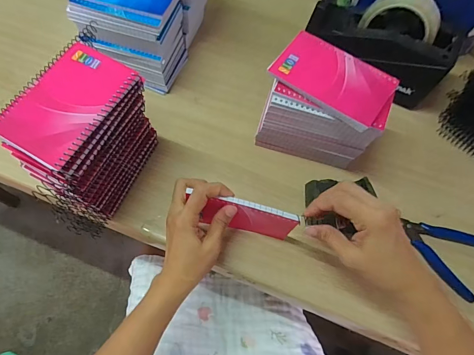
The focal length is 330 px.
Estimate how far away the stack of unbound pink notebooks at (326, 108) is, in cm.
42.5
